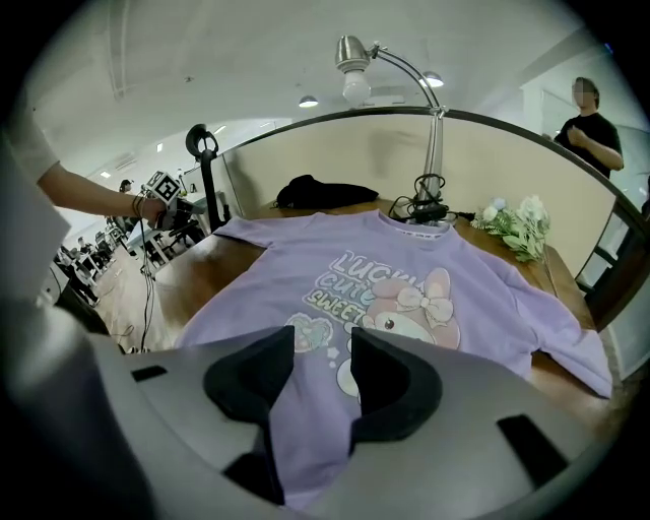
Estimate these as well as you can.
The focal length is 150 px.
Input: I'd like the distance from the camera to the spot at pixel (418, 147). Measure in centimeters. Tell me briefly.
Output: 32.2 centimetres, roughly.
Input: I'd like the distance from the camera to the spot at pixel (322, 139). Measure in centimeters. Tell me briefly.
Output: 45.4 centimetres, roughly.
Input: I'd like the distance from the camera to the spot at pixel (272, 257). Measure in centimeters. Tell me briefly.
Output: 27.2 centimetres, roughly.
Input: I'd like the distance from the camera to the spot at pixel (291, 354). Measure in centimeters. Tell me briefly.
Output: 9.0 centimetres, roughly.
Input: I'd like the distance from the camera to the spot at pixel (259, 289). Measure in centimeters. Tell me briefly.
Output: 21.7 centimetres, roughly.
